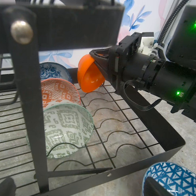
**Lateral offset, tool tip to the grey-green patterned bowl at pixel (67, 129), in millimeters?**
Looks like 23 millimetres left.

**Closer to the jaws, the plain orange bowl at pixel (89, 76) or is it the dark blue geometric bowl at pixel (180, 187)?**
Pretty sure it's the dark blue geometric bowl.

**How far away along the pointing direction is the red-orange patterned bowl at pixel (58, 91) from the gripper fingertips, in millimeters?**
Around 185 millimetres forward.

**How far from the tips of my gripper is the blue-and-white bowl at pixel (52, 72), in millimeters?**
269 millimetres in a straight line.

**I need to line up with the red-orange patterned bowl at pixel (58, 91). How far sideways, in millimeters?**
Roughly 37 millimetres left for the red-orange patterned bowl at pixel (58, 91).

